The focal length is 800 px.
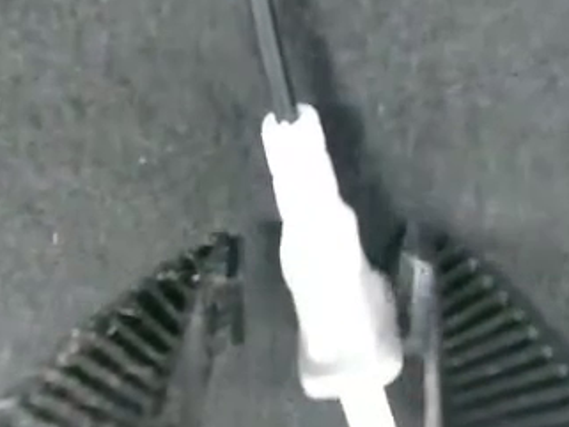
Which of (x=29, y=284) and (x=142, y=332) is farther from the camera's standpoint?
(x=29, y=284)

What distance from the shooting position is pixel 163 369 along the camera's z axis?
102 mm

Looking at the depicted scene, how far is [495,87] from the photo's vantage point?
0.11 meters

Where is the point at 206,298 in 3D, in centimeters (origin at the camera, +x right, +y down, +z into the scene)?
(-1.1, 1.2, 11.6)

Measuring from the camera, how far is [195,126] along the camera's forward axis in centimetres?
11.8

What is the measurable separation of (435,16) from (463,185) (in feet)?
0.09

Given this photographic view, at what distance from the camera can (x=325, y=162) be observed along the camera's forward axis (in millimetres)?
113

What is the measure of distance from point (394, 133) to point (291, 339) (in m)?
0.04

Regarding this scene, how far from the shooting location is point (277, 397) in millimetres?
149

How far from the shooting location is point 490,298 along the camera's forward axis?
110mm

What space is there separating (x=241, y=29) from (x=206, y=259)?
0.118 feet

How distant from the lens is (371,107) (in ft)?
0.36

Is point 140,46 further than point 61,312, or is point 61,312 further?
point 61,312

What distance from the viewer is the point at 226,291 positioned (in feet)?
0.39

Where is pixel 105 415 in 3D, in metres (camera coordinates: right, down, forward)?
(-0.020, 0.023, 0.095)

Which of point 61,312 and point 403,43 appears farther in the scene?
point 61,312

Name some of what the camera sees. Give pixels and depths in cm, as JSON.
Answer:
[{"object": "small white plug", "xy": [325, 270], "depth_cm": 11.3}]

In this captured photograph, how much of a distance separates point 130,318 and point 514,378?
5.0 centimetres
